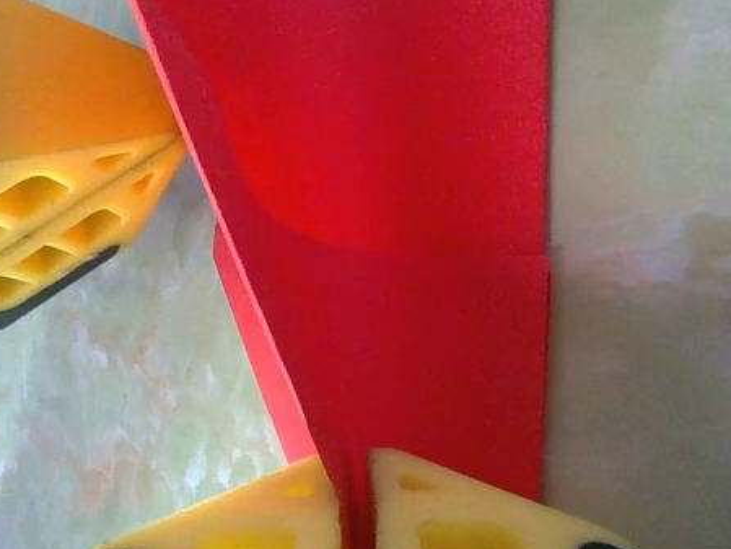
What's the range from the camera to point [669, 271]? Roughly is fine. Depth: 3in.
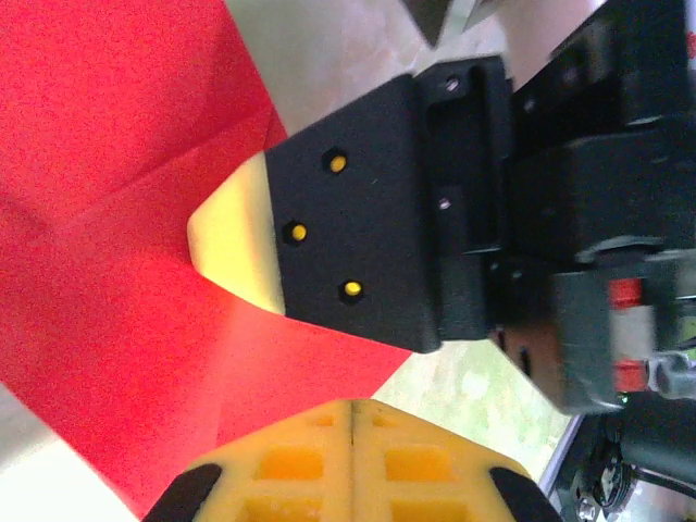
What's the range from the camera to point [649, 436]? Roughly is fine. Depth: 13in.
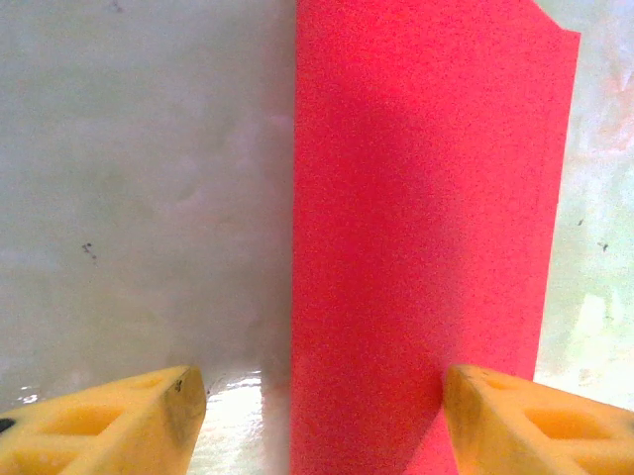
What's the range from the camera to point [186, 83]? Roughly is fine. Depth: 3in.
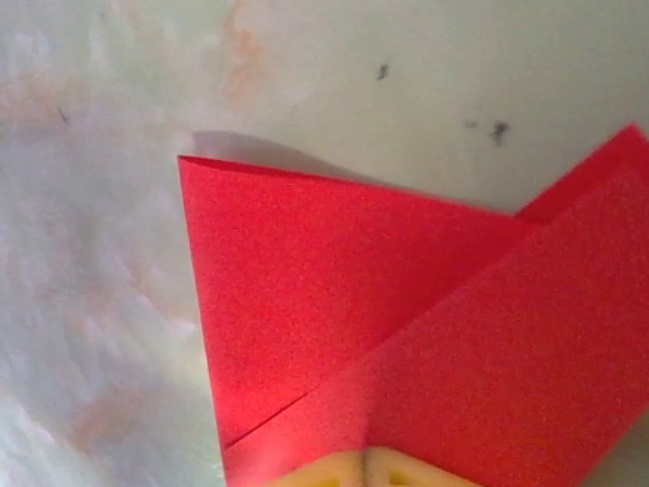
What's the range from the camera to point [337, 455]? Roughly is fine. Depth: 3in.
